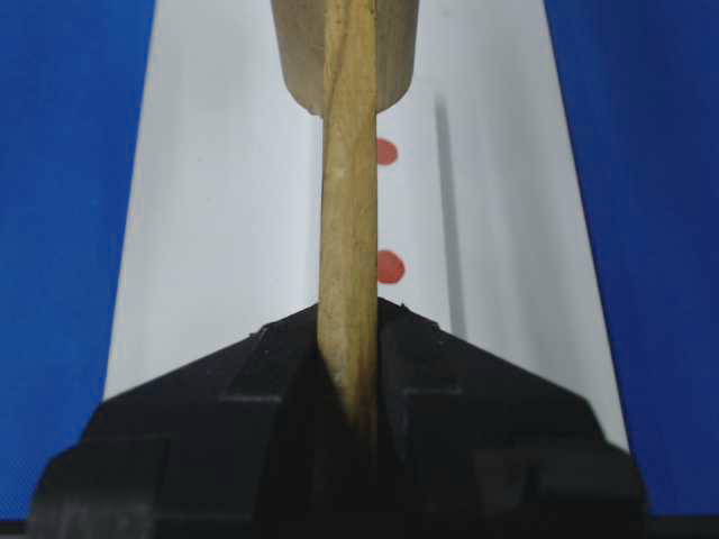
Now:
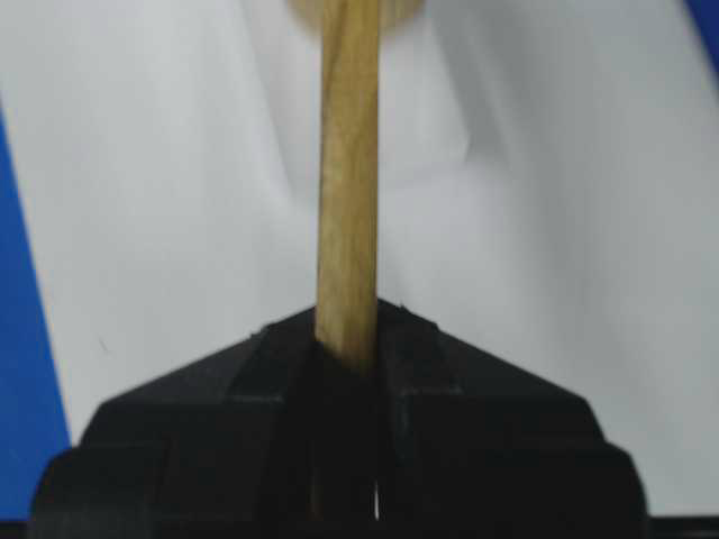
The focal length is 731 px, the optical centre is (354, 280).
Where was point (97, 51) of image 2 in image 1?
[204, 340]
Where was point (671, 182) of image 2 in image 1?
out of view
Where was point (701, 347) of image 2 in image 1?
out of view
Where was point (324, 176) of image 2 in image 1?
moved
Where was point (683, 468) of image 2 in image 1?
out of view
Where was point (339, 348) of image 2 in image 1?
moved
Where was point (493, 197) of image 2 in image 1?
out of view
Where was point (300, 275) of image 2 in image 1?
out of view
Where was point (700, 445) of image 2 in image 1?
out of view
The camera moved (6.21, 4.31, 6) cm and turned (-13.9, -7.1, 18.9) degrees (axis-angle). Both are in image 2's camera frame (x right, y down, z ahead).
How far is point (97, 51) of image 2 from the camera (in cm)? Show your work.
Match in image 1: (204, 340)
Lens distortion: small
Without the rotation = (204, 340) rotated by (13.9, 7.1, -18.9) degrees = (293, 195)
Parallax in x = 293 − 97 = 196 px
Pixels from centre = 293 − 354 = -61 px
Depth = (focal length × move right − pixels from centre × move ahead) ÷ parallax = (731 × 6.21 − (-61) × 6) ÷ 196 = (4539.51 − (-366)) ÷ 196 = 4905.51 ÷ 196 = 25.0 cm
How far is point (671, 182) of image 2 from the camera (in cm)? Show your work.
Match in image 1: out of view, so can't triangulate
Estimated depth ≈ 22.9 cm
